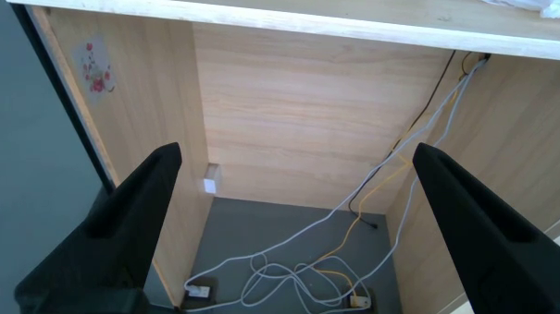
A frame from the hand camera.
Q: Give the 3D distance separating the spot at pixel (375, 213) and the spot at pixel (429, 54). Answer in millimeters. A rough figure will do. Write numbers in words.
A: Seven hundred thirty-three millimetres
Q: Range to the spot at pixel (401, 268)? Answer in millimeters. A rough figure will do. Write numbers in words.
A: One thousand one hundred sixty-five millimetres
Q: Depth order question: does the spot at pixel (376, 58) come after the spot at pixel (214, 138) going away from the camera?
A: No
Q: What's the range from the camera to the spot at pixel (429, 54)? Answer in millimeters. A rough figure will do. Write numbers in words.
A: Eight hundred seventy-four millimetres
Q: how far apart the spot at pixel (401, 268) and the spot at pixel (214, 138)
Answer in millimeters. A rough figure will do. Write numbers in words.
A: Eight hundred forty-three millimetres
